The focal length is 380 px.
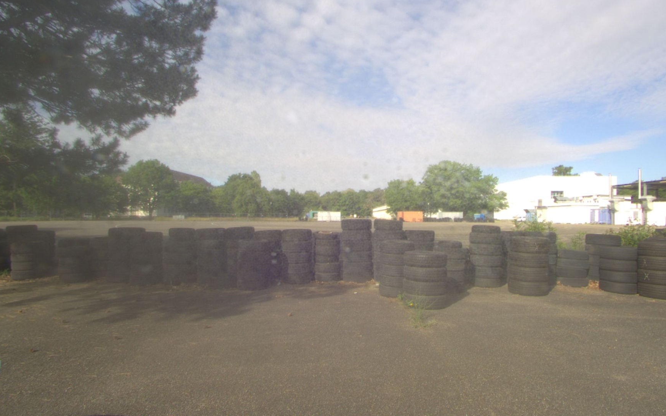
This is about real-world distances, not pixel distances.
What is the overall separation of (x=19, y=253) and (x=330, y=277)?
7.01 m

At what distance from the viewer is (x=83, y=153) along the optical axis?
12111 mm

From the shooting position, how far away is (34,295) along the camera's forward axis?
22.5 feet

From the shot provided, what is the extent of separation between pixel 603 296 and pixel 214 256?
768 cm

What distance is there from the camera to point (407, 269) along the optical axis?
6.06 metres

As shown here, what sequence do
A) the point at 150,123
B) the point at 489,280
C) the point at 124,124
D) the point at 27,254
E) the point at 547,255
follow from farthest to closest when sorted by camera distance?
the point at 150,123 > the point at 124,124 > the point at 27,254 > the point at 489,280 > the point at 547,255

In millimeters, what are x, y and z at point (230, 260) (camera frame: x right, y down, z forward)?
(-2231, 1106, 8187)

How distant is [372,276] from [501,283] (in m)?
2.63

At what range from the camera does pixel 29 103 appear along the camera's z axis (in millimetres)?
5601

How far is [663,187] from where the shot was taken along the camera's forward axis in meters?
67.8

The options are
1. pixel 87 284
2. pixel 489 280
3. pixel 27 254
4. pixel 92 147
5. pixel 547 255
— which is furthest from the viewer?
pixel 92 147

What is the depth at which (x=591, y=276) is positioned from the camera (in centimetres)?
813

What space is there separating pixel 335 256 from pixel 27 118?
10.8 meters

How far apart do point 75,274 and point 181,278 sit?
2394 millimetres

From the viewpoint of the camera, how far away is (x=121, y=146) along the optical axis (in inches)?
491

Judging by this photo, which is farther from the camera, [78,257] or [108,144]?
[108,144]

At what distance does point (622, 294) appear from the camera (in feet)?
23.9

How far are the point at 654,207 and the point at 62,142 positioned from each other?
3020 inches

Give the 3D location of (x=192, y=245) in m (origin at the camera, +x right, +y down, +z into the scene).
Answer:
(-3.05, 0.77, 8.20)

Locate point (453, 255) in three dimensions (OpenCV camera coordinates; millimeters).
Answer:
(2223, 851, 6934)

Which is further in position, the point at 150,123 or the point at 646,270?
the point at 150,123

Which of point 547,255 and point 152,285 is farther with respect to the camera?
point 152,285

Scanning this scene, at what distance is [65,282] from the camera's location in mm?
8097
